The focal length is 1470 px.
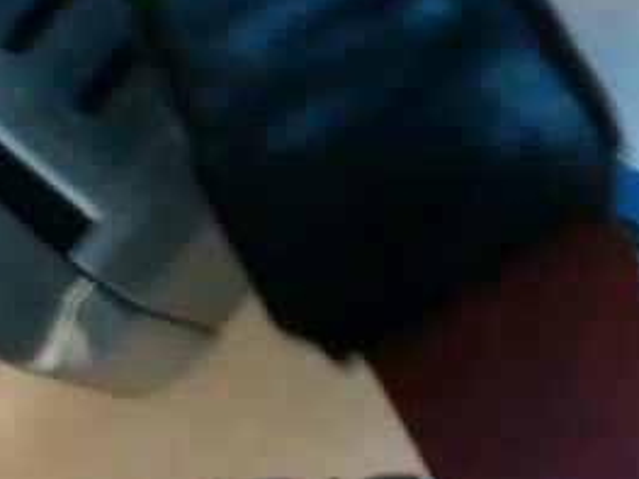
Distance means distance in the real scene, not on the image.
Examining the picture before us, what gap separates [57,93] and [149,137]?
16 mm

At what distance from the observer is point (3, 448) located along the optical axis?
299 mm

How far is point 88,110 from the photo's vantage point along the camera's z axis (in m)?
0.240

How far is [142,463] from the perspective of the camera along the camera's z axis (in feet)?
0.973

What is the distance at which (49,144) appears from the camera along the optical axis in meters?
0.240

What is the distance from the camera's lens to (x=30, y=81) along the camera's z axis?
240 mm

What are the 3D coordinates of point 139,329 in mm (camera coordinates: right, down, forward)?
(-32, 16, 261)

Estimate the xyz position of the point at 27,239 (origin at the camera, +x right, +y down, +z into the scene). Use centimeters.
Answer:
(-4.8, 0.0, 24.2)

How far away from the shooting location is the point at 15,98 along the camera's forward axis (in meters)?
0.240

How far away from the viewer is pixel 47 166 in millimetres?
241

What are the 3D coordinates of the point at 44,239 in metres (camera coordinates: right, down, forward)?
(-0.045, 0.000, 0.242)

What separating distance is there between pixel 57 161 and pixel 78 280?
0.020 metres

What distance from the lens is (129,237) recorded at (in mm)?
245

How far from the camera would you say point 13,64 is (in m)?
0.240
